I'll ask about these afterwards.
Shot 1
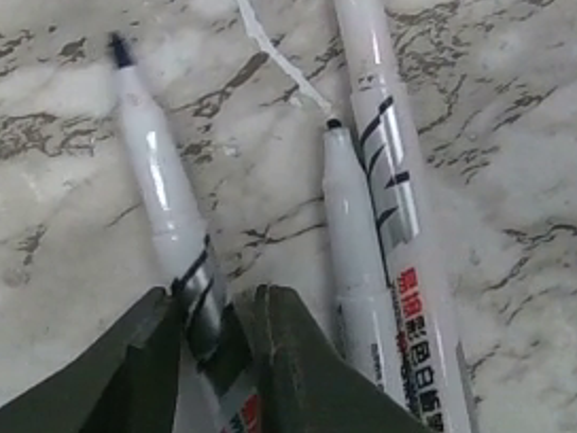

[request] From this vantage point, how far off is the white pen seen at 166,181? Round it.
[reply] 6 inches
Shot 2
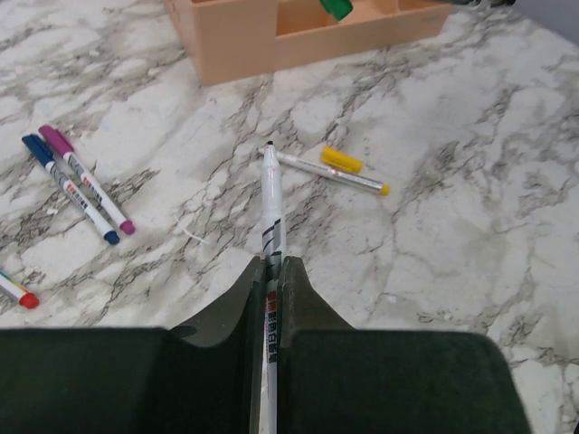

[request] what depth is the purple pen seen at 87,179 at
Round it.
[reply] 12 inches
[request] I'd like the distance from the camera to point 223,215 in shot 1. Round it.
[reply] 6 inches
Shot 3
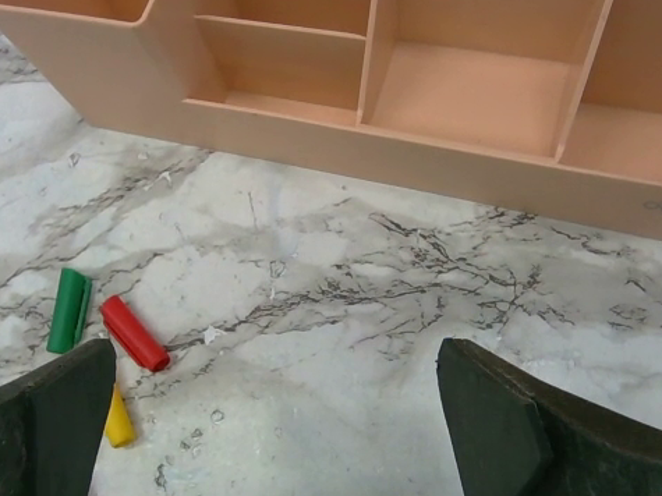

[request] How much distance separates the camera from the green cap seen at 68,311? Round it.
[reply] 10 inches
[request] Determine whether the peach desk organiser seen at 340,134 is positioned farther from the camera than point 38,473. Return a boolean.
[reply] True
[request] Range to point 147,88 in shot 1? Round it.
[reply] 6 inches
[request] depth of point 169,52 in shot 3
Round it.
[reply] 9 inches
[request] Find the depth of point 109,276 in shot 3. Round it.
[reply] 11 inches
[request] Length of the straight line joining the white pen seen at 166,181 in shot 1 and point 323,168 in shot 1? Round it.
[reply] 1 inch
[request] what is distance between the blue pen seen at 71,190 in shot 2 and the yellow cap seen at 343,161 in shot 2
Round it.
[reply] 9 inches
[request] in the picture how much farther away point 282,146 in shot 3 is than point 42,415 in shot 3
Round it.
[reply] 6 inches
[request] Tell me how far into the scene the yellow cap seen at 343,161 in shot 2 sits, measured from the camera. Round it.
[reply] 13 inches
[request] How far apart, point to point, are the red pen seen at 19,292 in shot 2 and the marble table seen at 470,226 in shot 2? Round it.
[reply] 15 inches
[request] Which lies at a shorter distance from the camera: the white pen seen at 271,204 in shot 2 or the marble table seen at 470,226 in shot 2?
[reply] The white pen
